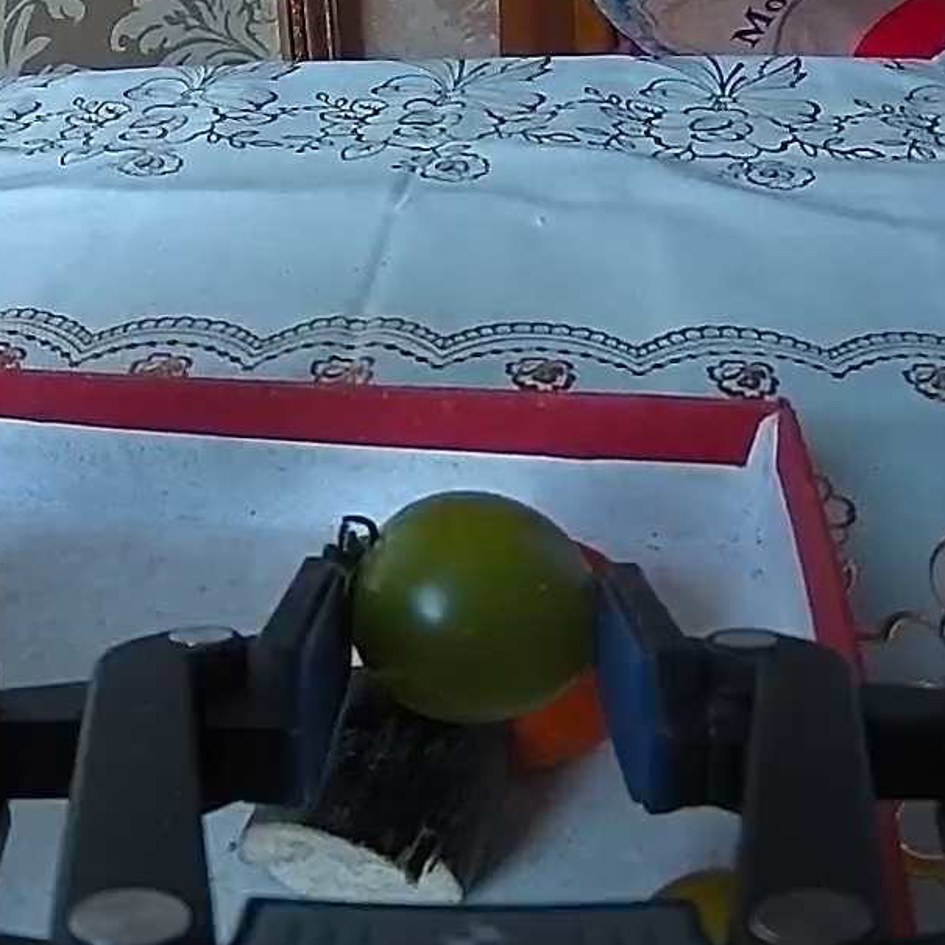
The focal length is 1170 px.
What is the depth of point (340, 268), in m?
0.36
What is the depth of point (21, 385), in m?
0.25
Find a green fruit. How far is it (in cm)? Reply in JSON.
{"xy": [467, 599], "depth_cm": 13.1}
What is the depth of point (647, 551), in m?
0.23
